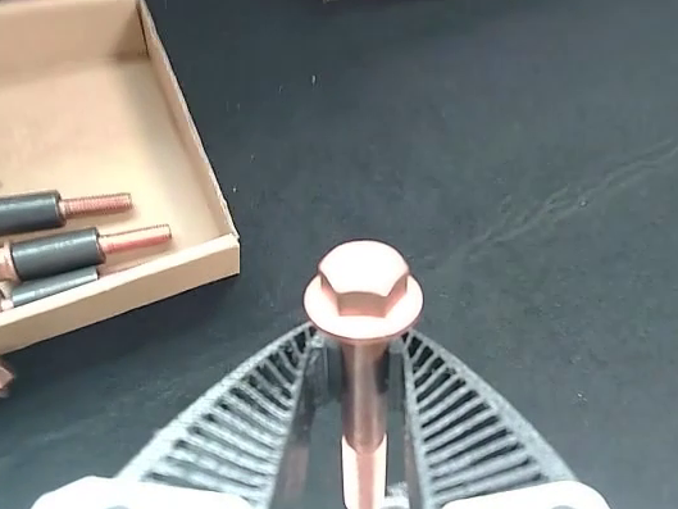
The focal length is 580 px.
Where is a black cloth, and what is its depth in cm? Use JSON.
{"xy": [573, 130], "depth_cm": 39.0}
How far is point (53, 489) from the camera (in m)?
0.234
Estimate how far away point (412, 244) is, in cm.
32.4
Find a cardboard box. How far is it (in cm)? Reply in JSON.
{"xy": [91, 117], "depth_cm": 29.0}
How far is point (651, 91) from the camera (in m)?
0.425
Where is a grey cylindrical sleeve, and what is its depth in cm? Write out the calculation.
Pixel: (46, 257)
Endpoints: (53, 237), (61, 271)
Size in pixels = √((61 − 53)² + (271 − 237)²) = 35 px
True size ≈ 1.6 cm
Depth = focal length × true size ÷ size in pixels = 580 × 1.6 ÷ 35 = 26.5 cm
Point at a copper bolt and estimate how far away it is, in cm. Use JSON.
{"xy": [362, 299], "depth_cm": 10.5}
